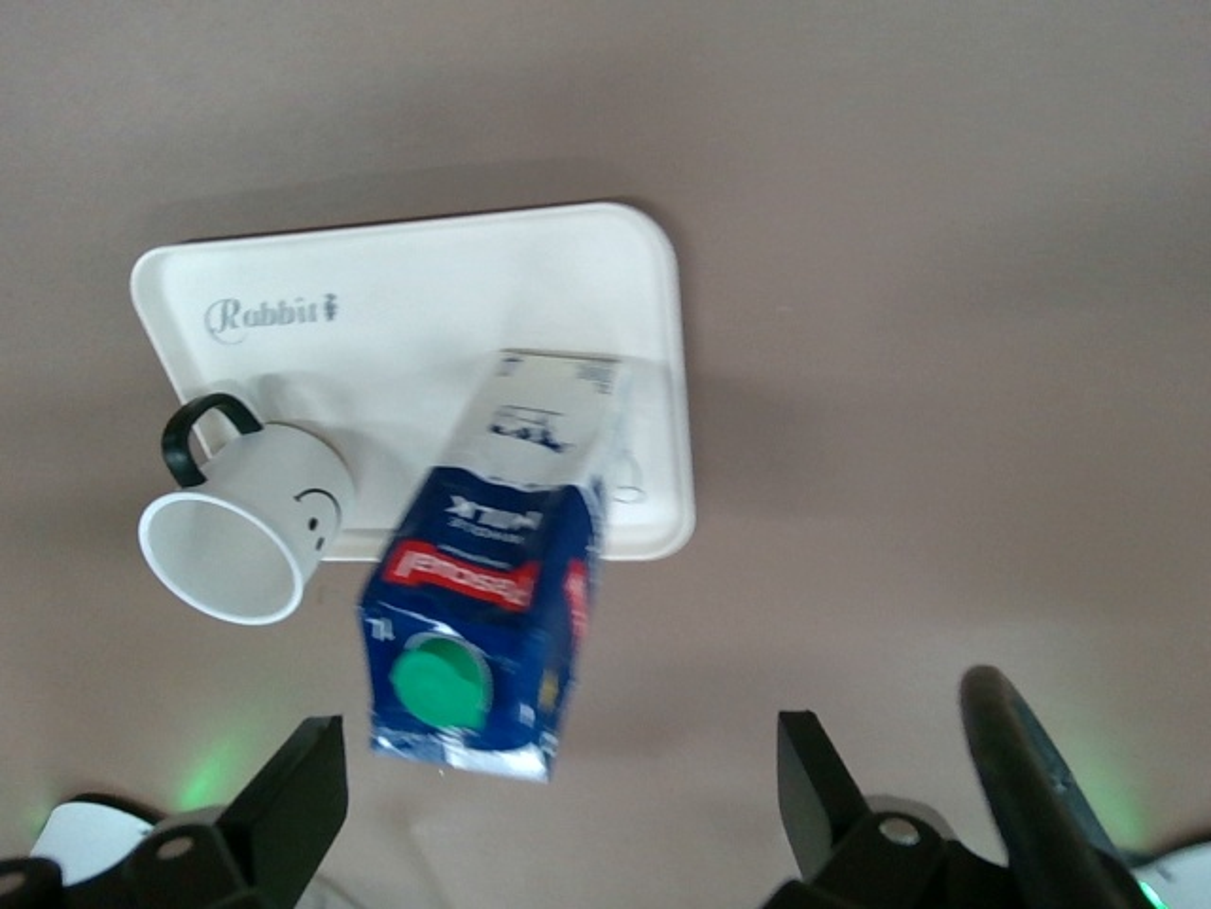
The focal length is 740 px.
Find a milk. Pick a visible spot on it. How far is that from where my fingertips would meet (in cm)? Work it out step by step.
Where the fingertips would meet: pixel (561, 724), depth ≈ 16.4 cm
Milk: pixel (492, 606), depth ≈ 25.7 cm
Ahead = object depth − fingertip depth = 25.7 − 16.4 = 9.3 cm
Right of the fingertips ≈ -3.0 cm
Down from the fingertips ≈ -0.7 cm
Straight-line distance = √(ahead² + right² + down²) = √(9.3² + (-3.0)² + (-0.7)²) = 9.8 cm
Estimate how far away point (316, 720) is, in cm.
14.4
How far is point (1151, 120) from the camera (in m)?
0.31
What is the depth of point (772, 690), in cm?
53.5
